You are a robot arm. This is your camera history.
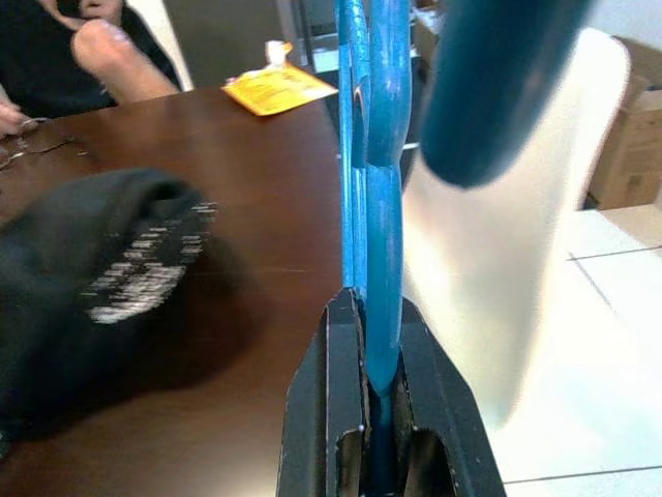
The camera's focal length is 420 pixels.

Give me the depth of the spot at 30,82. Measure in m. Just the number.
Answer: 0.896
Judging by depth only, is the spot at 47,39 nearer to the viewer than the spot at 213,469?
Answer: no
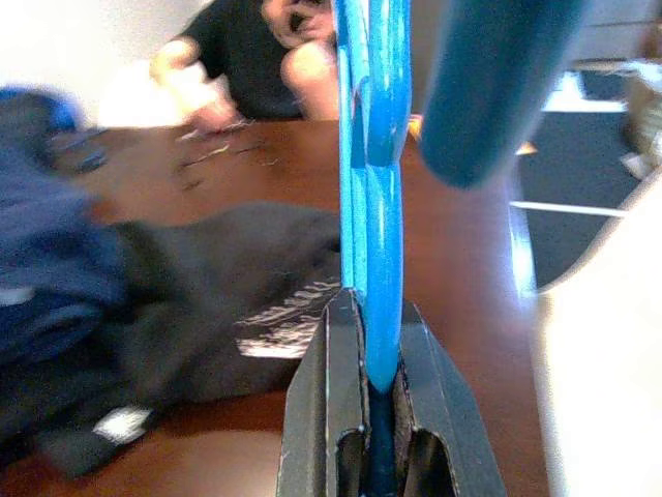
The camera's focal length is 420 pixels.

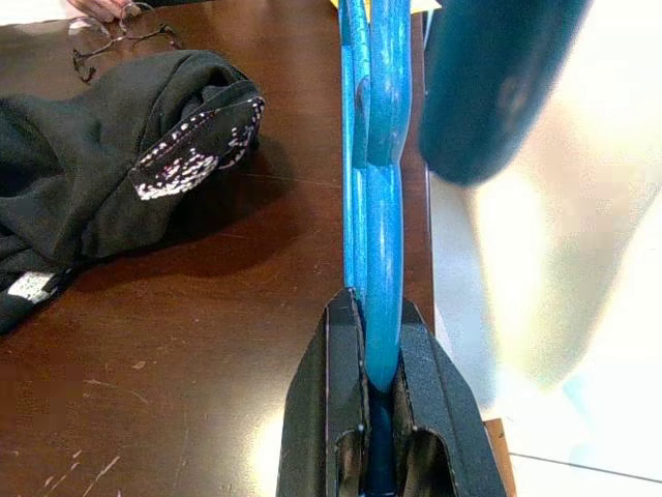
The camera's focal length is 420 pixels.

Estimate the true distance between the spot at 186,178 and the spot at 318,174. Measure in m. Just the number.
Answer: 0.107
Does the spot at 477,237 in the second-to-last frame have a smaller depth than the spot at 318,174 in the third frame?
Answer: no
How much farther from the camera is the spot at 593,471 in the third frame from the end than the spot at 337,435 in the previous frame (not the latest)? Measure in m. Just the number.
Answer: 0.711
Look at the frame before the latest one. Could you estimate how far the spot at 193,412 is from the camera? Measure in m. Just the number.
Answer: 0.258
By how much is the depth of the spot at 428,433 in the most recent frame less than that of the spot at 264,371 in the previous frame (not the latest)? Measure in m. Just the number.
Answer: 0.175
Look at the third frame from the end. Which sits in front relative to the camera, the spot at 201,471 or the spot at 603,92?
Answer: spot at 201,471
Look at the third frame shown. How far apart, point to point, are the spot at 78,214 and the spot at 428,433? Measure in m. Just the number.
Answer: 0.220
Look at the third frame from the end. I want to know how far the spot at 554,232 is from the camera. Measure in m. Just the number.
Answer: 0.351
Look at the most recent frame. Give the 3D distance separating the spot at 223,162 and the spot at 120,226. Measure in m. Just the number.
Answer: 0.066
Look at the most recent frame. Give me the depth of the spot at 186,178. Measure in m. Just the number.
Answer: 0.211
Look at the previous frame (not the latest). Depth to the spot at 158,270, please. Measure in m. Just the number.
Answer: 0.294
